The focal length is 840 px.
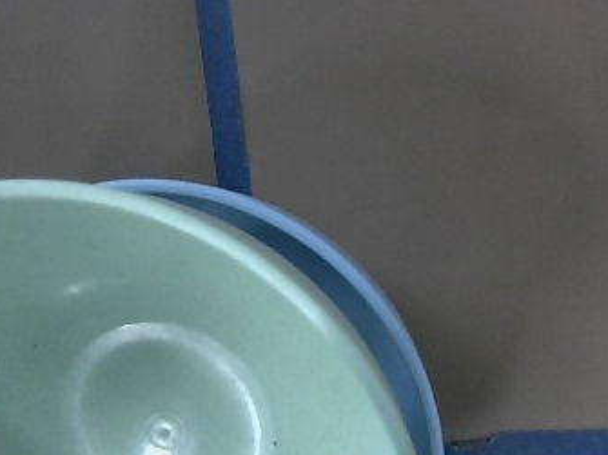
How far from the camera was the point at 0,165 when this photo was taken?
0.862 feet

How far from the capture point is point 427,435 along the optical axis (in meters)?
0.21

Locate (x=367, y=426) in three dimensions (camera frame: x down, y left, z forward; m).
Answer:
(0.040, -0.013, 0.167)

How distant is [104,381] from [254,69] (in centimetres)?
9.4

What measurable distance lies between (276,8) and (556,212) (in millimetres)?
95

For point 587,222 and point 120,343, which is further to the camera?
point 587,222

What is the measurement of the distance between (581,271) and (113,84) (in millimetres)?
143

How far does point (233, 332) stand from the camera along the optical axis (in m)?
0.19

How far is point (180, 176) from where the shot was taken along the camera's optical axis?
0.819 feet

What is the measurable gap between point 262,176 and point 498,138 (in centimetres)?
6.7

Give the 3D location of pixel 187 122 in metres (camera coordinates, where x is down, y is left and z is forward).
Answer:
(-0.030, 0.033, 0.246)

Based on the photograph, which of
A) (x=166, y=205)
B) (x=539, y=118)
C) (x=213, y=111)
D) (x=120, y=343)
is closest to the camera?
(x=166, y=205)

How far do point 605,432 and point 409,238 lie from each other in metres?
0.08

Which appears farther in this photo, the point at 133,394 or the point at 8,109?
the point at 8,109

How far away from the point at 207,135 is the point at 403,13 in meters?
0.07

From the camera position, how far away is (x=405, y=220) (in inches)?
9.29

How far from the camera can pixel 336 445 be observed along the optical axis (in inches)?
7.09

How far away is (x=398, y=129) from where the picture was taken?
0.23m

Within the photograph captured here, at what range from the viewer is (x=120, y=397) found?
0.20 m

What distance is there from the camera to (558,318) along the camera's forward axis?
9.08 inches

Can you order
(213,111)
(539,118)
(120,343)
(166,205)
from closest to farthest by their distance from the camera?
(166,205)
(120,343)
(539,118)
(213,111)

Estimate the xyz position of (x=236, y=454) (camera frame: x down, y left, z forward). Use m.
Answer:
(0.054, 0.016, 0.203)
